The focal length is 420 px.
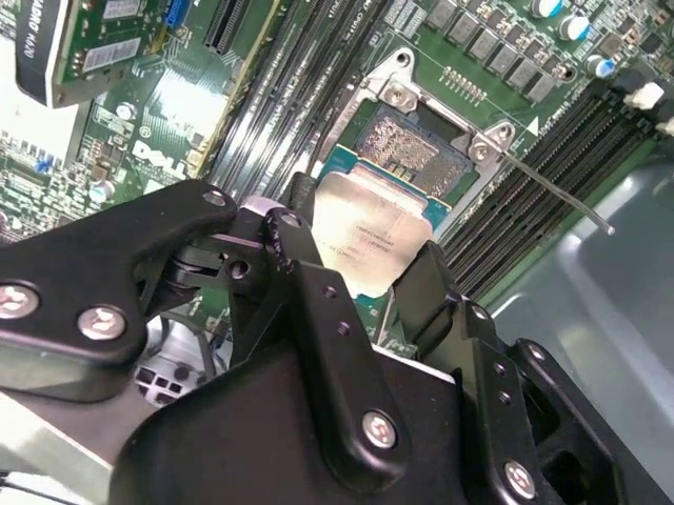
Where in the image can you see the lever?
(570, 199)

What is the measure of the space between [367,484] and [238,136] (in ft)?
0.55

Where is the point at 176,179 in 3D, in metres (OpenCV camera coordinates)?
(-0.079, -0.035, 0.207)

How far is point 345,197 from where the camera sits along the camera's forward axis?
138 millimetres

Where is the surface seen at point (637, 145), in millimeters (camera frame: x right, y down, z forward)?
(136, -47, 185)

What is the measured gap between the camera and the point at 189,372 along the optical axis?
0.30 meters

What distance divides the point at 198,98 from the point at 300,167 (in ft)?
0.18

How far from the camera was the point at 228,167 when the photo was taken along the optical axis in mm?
199

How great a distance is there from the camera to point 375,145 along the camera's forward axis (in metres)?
0.19

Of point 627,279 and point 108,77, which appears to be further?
point 627,279

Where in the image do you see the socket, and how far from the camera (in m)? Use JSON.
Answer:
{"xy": [411, 143], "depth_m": 0.188}

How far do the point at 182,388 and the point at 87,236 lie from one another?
25.7 centimetres

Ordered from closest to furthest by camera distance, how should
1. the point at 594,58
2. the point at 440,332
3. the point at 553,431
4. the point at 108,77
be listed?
the point at 553,431 → the point at 440,332 → the point at 108,77 → the point at 594,58

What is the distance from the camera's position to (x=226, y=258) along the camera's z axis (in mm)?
104

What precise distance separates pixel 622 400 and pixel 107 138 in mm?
244

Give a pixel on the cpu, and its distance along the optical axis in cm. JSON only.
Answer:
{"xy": [373, 237], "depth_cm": 14.5}

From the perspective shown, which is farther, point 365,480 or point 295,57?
point 295,57

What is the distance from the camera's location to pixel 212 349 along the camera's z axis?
240mm

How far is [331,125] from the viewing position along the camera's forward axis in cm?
18.8

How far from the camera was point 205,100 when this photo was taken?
0.18m
